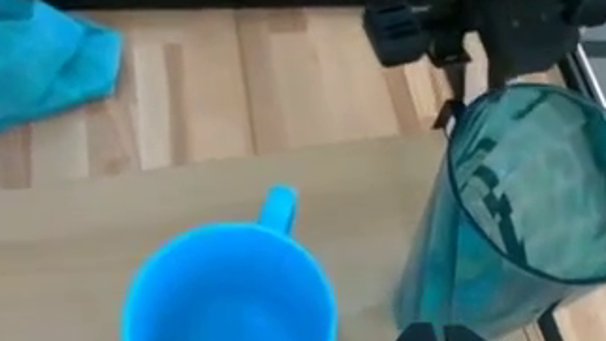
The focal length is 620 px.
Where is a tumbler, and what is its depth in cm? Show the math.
Location: (537, 217)
Edge pixels: (505, 332), (585, 96)
Apparent size = sqrt((585 - 505)**2 + (332 - 96)**2) = 249 px
Physical size ~ 10.8 cm
Distance = focal length * physical size / apparent size = 620 * 10.8 / 249 = 26.9 cm
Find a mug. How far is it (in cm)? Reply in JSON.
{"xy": [228, 332], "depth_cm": 32.9}
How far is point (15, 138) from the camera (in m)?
0.511
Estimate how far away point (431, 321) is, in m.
0.306
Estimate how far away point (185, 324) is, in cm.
30.8
